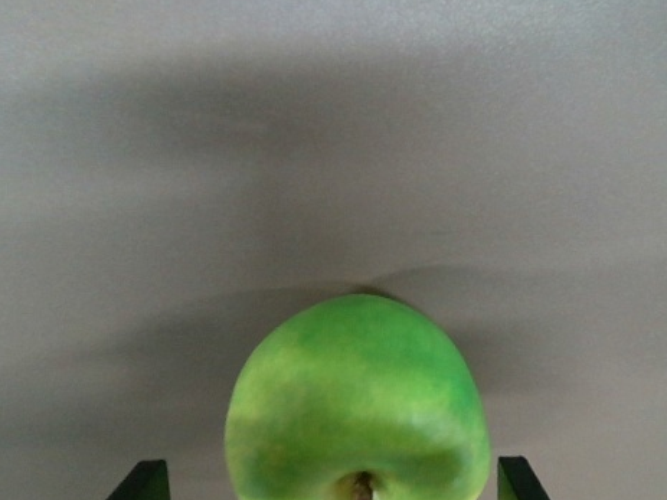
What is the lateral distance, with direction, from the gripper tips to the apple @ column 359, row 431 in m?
0.008 metres to the right
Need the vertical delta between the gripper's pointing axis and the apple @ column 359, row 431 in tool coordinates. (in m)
0.016 metres up
